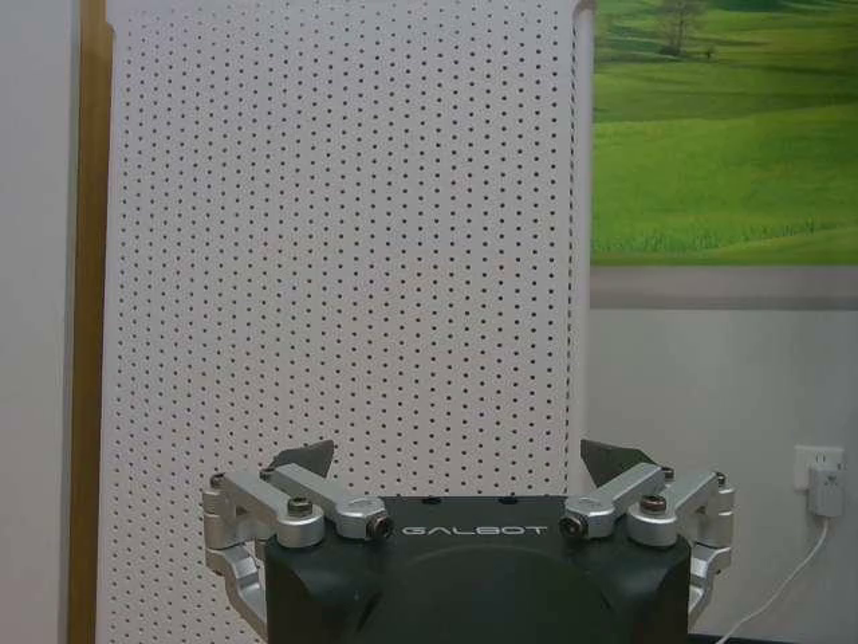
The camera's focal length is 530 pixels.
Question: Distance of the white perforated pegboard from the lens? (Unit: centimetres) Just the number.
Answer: 56.1

